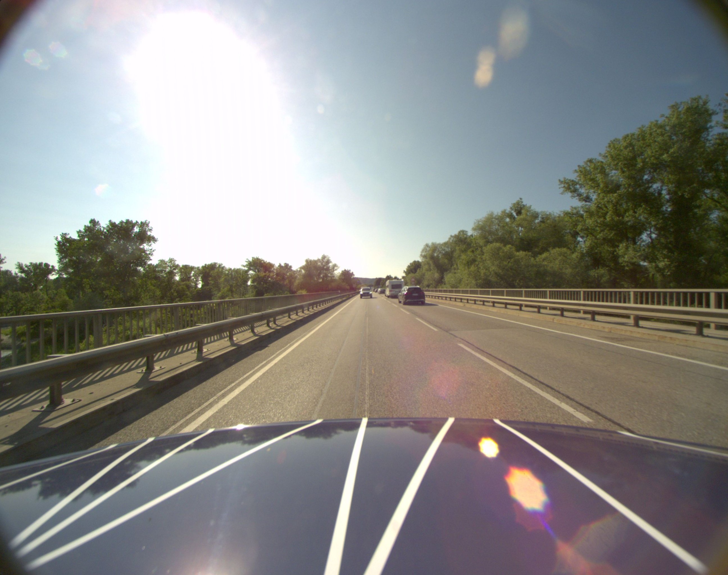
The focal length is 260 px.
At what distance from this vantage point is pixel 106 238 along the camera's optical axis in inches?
2716

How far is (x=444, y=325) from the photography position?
11.1 m

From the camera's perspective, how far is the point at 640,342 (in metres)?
6.40

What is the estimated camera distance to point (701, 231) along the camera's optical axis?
43628 mm

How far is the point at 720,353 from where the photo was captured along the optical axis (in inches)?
201

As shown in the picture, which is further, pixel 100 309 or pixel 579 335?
pixel 100 309

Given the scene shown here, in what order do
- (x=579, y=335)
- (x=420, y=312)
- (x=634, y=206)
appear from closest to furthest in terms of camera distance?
(x=579, y=335)
(x=420, y=312)
(x=634, y=206)

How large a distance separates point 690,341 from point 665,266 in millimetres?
45462

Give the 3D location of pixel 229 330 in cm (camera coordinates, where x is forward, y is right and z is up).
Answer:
(650, -345, -103)

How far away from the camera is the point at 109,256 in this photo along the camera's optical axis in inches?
2663

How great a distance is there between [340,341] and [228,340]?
3302mm

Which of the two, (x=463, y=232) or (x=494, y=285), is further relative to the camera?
(x=463, y=232)

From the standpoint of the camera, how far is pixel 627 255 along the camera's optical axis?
4010 centimetres

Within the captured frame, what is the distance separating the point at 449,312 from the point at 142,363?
15.0 meters

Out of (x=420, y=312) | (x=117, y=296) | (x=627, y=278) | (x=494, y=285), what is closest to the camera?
(x=420, y=312)

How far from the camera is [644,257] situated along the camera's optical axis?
38.8m

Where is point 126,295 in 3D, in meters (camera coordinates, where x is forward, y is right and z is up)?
(73.78, -68.88, -1.55)

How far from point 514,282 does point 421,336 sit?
20.8m

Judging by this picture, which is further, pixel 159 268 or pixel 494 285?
pixel 159 268

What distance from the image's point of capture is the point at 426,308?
20.3 meters

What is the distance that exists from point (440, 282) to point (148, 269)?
8266 cm

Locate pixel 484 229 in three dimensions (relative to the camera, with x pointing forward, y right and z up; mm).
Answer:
(38380, 17856, 9151)

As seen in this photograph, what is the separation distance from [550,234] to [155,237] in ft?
319
